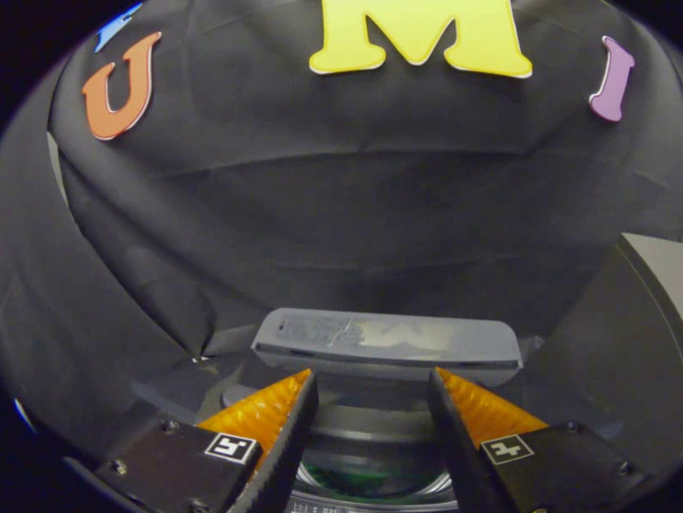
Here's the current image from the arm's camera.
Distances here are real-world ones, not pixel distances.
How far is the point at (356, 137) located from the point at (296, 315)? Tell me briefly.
The distance is about 33.6 centimeters.
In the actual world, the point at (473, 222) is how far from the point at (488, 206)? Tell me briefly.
I get 5.5 centimeters.
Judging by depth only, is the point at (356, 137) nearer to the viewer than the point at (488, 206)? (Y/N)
Y.
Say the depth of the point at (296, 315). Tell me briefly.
33.3 centimeters.
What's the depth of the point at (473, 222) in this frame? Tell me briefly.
Roughly 53.2 centimeters.
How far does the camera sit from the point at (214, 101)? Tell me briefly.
Estimated at 37.5 centimeters.
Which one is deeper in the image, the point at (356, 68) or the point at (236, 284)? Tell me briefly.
I'd go with the point at (236, 284).
